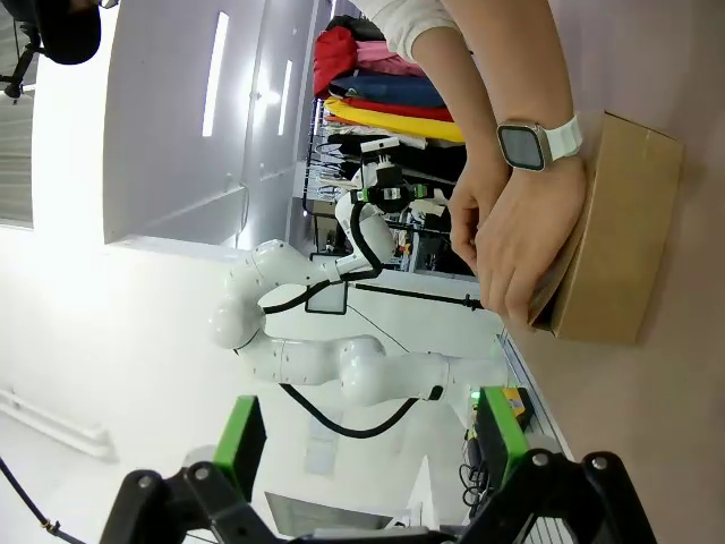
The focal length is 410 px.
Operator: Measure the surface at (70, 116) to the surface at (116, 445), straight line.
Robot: 7.1 feet
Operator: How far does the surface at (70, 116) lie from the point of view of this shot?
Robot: 5.7 feet
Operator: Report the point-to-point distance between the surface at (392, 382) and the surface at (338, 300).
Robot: 1.3 feet
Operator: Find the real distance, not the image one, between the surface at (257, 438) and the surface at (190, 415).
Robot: 8.0 feet
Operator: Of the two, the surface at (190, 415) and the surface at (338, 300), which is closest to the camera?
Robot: The surface at (338, 300)
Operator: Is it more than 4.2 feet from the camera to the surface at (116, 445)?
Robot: Yes
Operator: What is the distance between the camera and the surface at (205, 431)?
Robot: 7.3 feet
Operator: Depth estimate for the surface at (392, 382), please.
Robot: 2.8 feet
